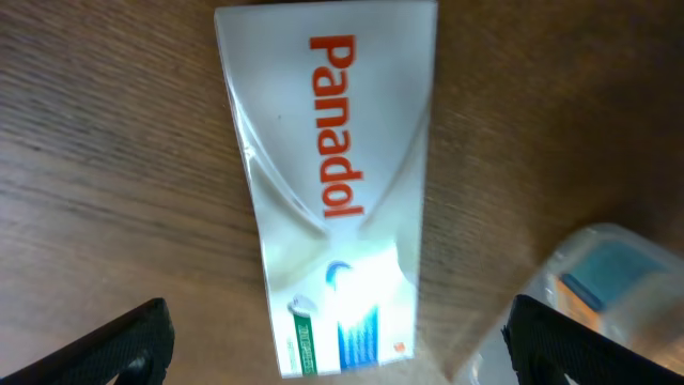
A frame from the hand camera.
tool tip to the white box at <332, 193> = 3.4 centimeters
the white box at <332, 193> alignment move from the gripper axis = 0.2 centimeters left, 3.0 centimeters up
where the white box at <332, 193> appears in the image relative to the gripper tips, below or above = above
